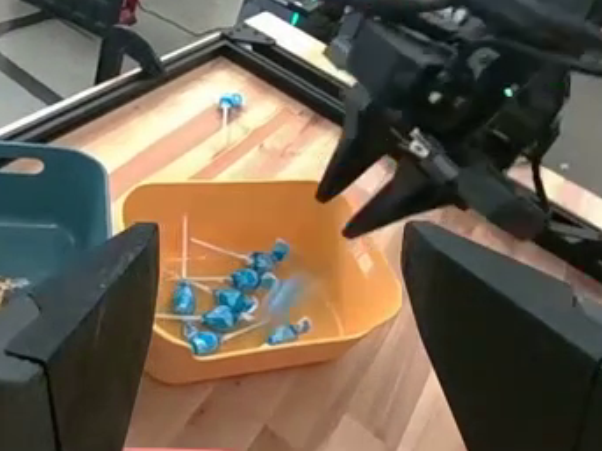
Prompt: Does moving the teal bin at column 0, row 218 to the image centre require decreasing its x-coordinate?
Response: no

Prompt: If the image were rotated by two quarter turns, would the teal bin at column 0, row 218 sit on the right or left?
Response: right

